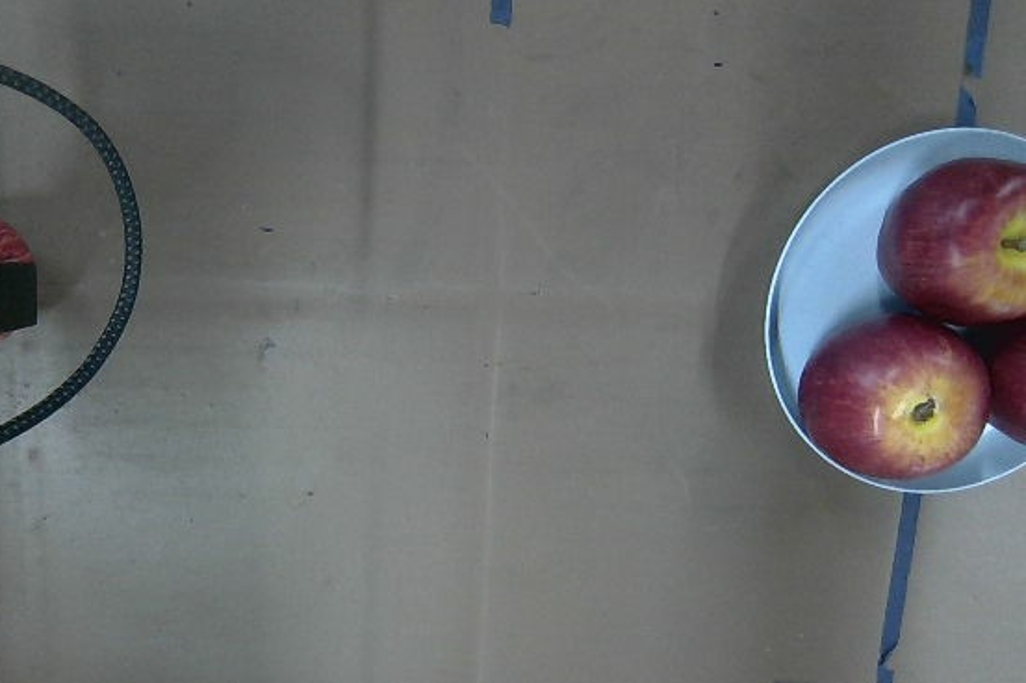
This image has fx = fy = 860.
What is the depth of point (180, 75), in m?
0.425
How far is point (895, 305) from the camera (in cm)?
44.1
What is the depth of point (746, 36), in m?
0.424
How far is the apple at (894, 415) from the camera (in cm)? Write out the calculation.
Physical size ≈ 7.7 cm
Opposite edges: (894, 314), (894, 477)
Apparent size = 477 − 314 = 163 px
Distance = focal length × physical size ÷ apparent size = 860 × 7.7 ÷ 163 = 40.6 cm
